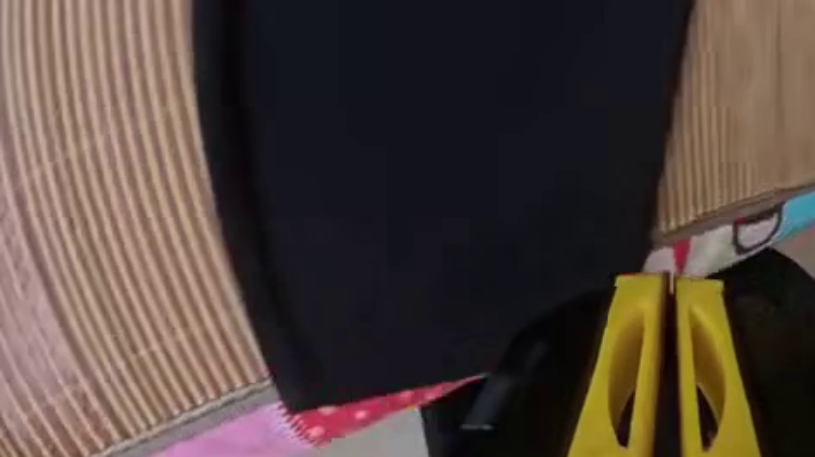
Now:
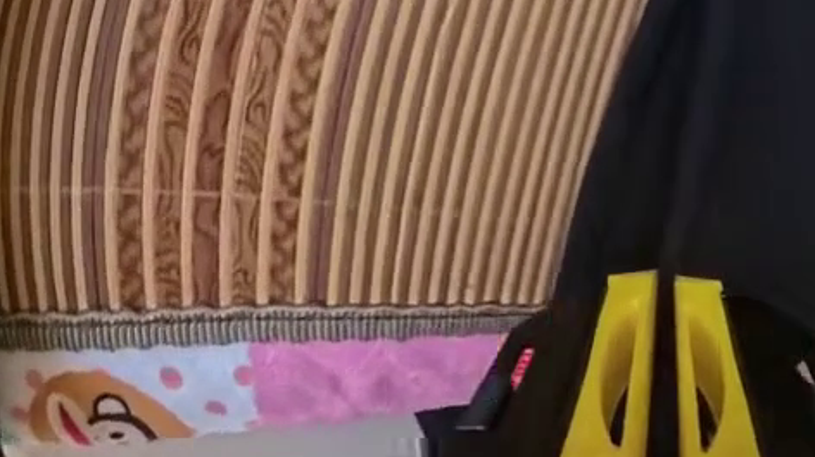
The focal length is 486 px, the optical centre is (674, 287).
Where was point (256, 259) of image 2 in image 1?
[86, 426]
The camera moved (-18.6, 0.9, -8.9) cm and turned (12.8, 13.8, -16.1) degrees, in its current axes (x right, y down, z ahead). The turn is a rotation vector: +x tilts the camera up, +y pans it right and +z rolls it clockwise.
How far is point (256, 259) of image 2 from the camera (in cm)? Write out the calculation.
In image 1: (86, 426)
Lens distortion: too large to triangulate
Estimated depth ≈ 12.5 cm
